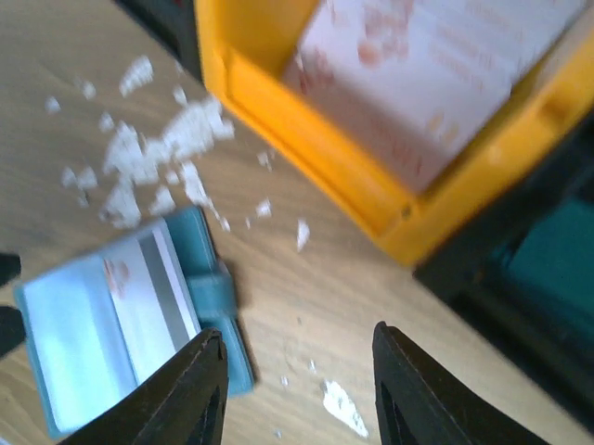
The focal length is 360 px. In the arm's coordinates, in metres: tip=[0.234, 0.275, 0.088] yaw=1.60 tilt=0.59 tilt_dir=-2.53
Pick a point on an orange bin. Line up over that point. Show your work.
Orange bin: at (248, 36)
Spot straight below the gripper: (361, 295)
Error right in the picture ≈ -0.037 m
Error up in the picture ≈ 0.112 m
Picture right, in the arm's axes = (cos(yaw), sin(yaw)) = (cos(1.60), sin(1.60)) = (-0.029, 1.000)
Picture up, in the arm's axes = (-sin(yaw), cos(yaw)) = (-1.000, -0.029)
Move = error right × picture right + error up × picture up = -0.037 × (-0.029, 1.000) + 0.112 × (-1.000, -0.029) = (-0.111, -0.040) m
Goal = tip + move = (0.234, 0.275) + (-0.111, -0.040) = (0.123, 0.235) m
Distance to move = √((-0.111)² + (-0.040)²) = 0.118 m
Lined up already (within 0.02 m)? 0.118 ≥ 0.02, so no
